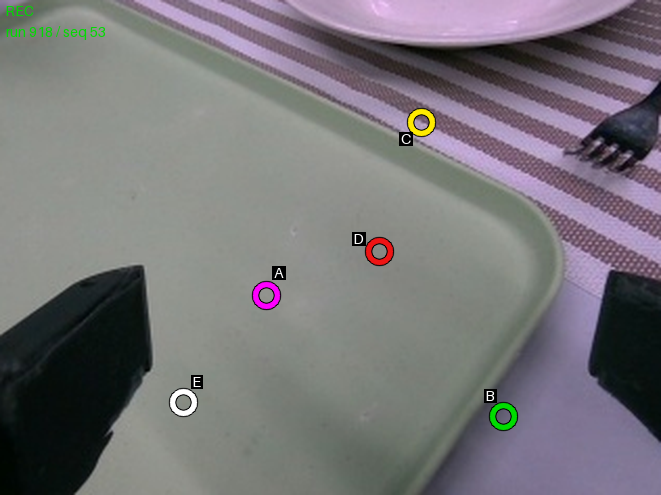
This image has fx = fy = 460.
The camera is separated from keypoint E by 5.8 in.
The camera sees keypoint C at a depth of 8.6 in.
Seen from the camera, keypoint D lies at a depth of 6.9 in.
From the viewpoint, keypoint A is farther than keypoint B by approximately 1.2 in.
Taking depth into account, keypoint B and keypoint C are 5.4 in apart.
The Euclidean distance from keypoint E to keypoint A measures 1.8 in.
